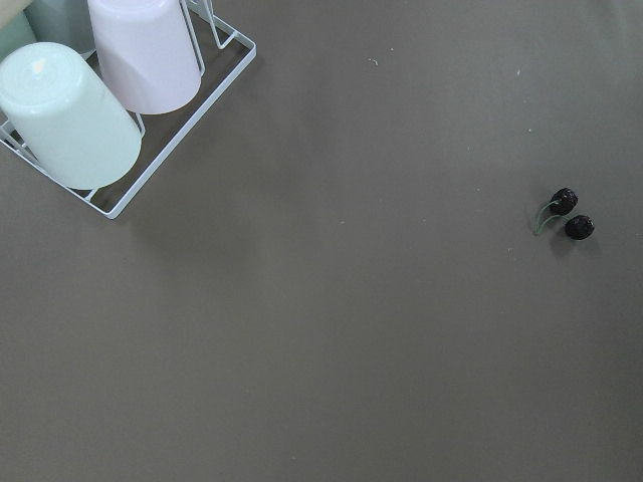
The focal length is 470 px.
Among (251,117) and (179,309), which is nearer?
(179,309)

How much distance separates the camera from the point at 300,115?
18.85 inches

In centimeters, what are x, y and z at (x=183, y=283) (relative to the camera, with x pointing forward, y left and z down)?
(42.4, 12.6, 3.6)

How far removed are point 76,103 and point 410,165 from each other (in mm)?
309

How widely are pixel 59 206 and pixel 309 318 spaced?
25.1 cm

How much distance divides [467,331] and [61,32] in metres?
0.431

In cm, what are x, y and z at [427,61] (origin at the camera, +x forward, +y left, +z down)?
(51.3, -11.6, -20.0)

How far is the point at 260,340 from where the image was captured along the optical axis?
42.0cm

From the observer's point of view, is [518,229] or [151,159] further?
[518,229]

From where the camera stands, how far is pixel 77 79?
0.291 m

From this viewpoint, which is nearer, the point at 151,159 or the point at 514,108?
the point at 151,159

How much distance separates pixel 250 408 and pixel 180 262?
14.4cm

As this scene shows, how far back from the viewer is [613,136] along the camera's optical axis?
521 mm

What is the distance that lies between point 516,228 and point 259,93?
0.975 feet

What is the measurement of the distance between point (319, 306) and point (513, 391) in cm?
19.8

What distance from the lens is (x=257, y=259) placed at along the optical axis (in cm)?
43.8

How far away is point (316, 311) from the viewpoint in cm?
43.3

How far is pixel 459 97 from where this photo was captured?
1.665 ft

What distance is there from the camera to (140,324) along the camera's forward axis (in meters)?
0.411

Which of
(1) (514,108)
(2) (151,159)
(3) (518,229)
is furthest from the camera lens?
(1) (514,108)

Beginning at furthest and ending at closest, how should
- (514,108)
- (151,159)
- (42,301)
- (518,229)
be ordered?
(514,108) → (518,229) → (151,159) → (42,301)

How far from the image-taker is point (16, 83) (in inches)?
11.17

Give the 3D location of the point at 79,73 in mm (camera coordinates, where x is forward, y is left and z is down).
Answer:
(293, 152, -107)
